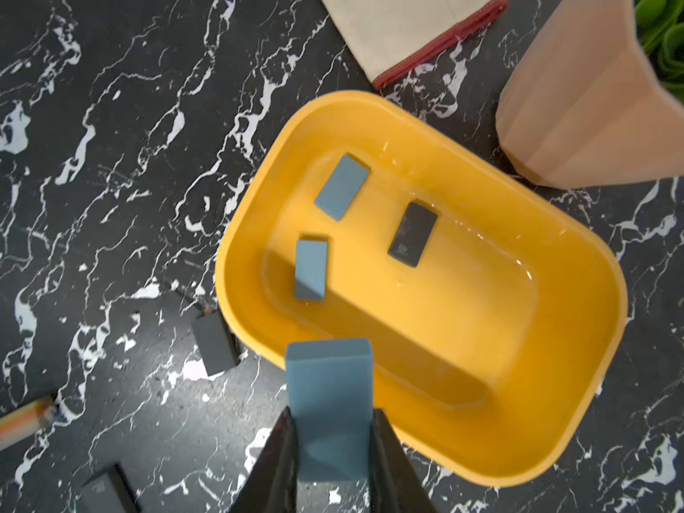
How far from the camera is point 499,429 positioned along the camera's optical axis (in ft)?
0.703

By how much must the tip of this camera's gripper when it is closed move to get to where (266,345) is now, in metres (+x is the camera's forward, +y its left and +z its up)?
(0.078, 0.044, 0.001)

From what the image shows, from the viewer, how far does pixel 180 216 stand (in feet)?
0.764

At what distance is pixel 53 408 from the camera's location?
8.72 inches

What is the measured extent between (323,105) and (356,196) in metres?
0.077

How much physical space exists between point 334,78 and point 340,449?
24.9 cm

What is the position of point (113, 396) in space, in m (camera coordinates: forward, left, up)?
(0.228, 0.185, -0.105)

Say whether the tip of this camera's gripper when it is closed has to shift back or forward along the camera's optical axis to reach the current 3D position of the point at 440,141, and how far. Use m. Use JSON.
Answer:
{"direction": "forward", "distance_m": 0.083}

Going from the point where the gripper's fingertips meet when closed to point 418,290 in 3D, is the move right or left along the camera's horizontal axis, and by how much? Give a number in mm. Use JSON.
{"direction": "right", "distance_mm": 64}

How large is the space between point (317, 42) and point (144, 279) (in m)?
0.232

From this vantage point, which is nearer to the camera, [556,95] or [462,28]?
[556,95]

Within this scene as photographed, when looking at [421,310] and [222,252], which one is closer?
[222,252]

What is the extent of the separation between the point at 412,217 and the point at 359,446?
0.578 feet

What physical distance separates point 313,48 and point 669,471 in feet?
1.496

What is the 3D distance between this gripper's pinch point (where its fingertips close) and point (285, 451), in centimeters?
2.8

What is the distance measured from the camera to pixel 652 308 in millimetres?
255

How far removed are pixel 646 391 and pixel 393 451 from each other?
315mm

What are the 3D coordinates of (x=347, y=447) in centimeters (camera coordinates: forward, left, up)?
(8.5, -0.2, -5.3)

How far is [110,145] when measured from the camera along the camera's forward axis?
0.231 meters

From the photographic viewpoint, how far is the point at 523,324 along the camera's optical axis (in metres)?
0.242

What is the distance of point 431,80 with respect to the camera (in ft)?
0.811

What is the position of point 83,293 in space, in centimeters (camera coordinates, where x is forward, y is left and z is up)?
(22.7, 20.9, -2.8)

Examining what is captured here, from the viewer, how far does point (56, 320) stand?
8.89 inches

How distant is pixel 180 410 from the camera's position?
23.1 centimetres

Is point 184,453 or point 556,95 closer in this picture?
point 556,95
